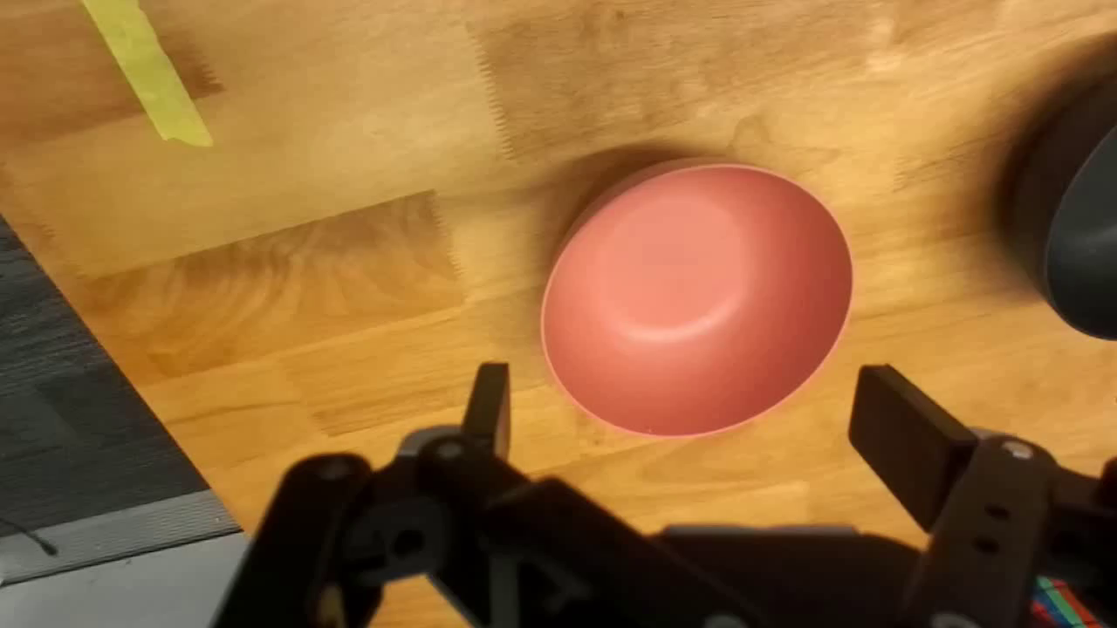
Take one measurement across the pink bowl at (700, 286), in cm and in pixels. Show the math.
True size ≈ 16.1 cm
Opposite edges: (697, 165), (697, 433)
Size in the image = 433 − 165 = 268 px
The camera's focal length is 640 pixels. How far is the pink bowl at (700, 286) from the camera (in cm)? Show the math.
Depth = focal length × true size / size in the image = 640 × 16.1 / 268 = 38.4 cm
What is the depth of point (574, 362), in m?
0.381
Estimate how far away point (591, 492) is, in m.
0.502
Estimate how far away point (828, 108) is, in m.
0.361
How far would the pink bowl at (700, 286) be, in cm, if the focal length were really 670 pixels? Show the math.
Depth = focal length × true size / size in the image = 670 × 16.1 / 268 = 40.3 cm
